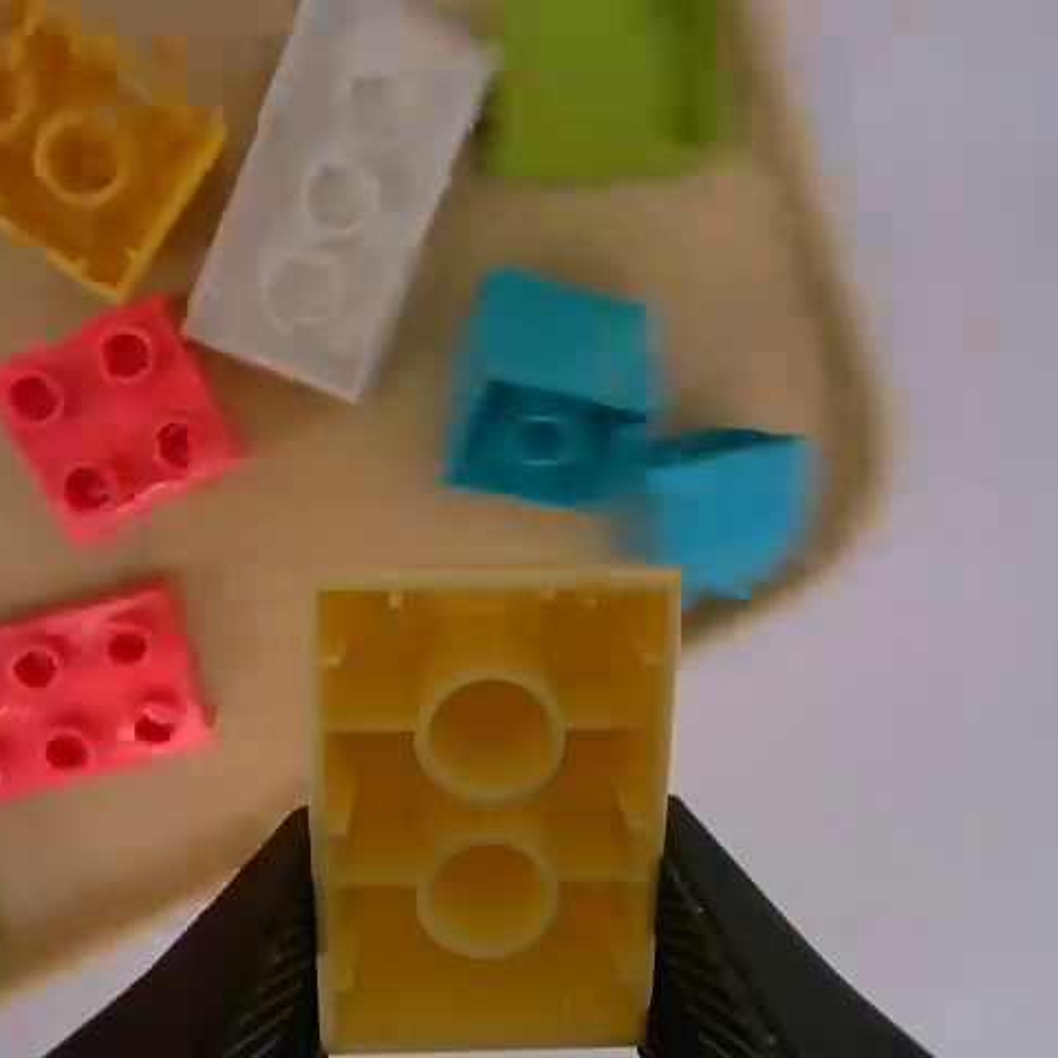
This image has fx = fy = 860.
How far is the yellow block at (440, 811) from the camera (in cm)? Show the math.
Real span ≈ 3.3 cm
Endpoints: (311, 811), (664, 811)
Apparent span = 664 − 311 = 353 px
Depth = focal length × real span ÷ apparent span = 860 × 3.3 ÷ 353 = 8.0 cm
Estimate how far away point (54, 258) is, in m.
0.14
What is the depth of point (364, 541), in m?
0.17
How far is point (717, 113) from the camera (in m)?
0.15
